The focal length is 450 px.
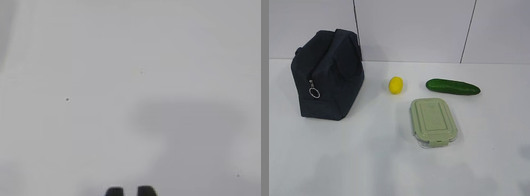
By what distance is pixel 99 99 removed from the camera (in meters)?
0.427

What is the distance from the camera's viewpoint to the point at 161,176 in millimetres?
384

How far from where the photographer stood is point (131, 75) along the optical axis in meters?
0.447

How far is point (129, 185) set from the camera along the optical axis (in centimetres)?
37.6

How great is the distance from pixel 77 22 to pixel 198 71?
5.47 inches

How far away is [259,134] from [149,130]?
102mm

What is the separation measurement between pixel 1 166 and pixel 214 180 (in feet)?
0.600

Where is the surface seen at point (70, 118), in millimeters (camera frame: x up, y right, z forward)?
(-19, -56, 412)

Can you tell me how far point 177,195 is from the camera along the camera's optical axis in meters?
0.374

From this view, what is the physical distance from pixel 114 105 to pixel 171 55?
0.087 metres

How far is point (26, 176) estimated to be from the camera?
376 millimetres

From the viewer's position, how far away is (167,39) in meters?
0.479

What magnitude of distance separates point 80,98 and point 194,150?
0.117 m

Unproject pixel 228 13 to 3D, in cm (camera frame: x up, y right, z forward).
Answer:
(9.4, 10.9, 50.8)

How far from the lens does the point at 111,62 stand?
45.5 cm

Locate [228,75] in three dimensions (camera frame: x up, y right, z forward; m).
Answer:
(0.023, 0.099, 0.455)

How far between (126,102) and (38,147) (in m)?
0.094

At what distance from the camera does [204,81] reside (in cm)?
44.8
